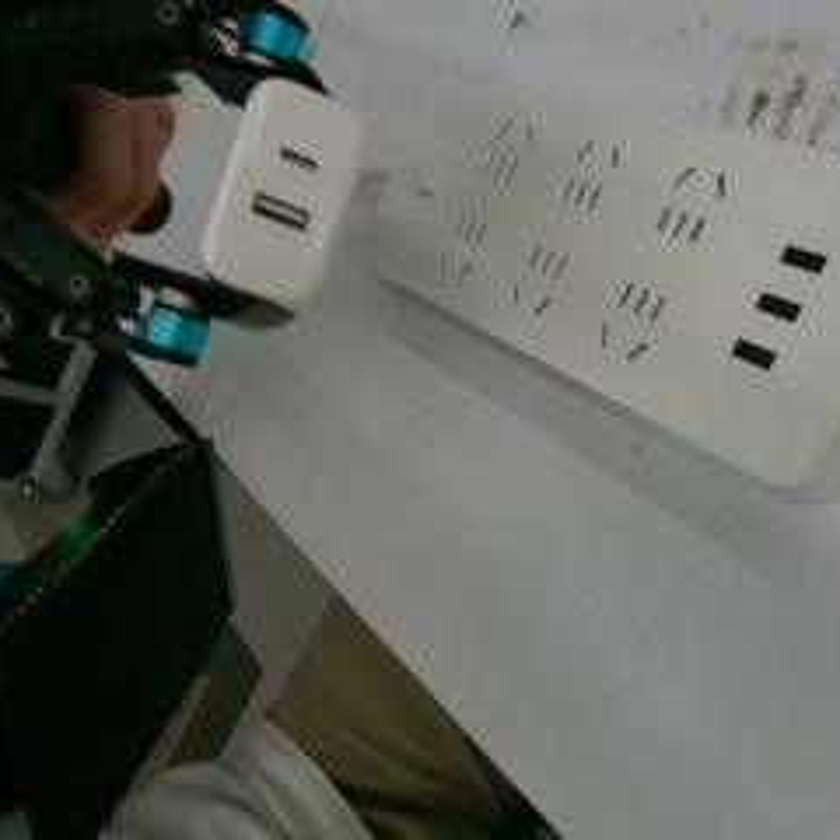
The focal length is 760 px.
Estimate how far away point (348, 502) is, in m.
0.339
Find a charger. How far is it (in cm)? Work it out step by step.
Pixel: (288, 176)
Edges: (251, 292), (317, 93)
Size in pixels = √((317 - 251)² + (292 - 93)²) = 210 px
Real size ≈ 4.7 cm
Depth = focal length · real size / size in pixels = 760 · 4.7 / 210 = 17.0 cm
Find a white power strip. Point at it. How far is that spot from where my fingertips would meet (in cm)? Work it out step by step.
Where the fingertips would meet: pixel (563, 463), depth ≈ 11.2 cm
White power strip: pixel (719, 271), depth ≈ 21.6 cm
Ahead = object depth - fingertip depth = 21.6 - 11.2 = 10.4 cm
Right of the fingertips ≈ 5.3 cm
Down from the fingertips ≈ -4.9 cm
Distance = √(ahead² + right² + down²) = √(10.4² + 5.3² + (-4.9)²) = 12.7 cm
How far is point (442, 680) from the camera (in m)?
0.286
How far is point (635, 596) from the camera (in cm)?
24.4
